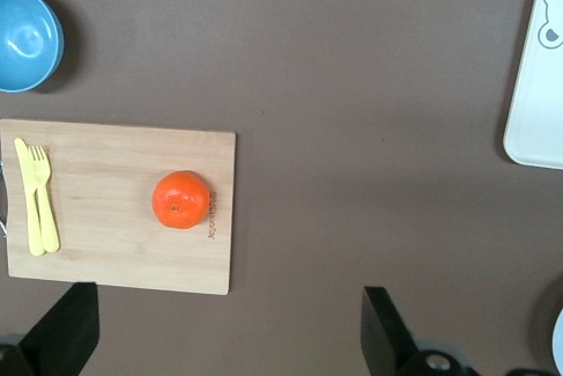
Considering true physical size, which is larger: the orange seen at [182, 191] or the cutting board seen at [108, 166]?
The cutting board.
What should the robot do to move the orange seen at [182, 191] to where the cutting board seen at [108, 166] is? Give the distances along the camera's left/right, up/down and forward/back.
Left by 4.5 in, up by 1.1 in, forward by 2.2 in.
